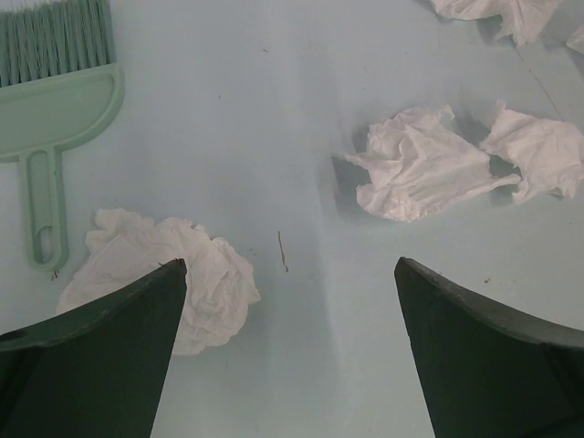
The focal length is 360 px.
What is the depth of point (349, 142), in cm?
23.2
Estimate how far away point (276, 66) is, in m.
0.247
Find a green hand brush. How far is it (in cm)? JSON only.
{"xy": [61, 78], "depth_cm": 23.9}
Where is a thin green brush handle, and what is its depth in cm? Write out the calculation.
Pixel: (39, 166)
Endpoints: (23, 211), (64, 207)
Size in the image = sqrt((64 - 23)^2 + (211 - 207)^2) = 41 px
Real size ≈ 2.5 cm
Distance from the camera = focal length * real size / size in the image = 360 * 2.5 / 41 = 22.0 cm
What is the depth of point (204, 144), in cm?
23.3
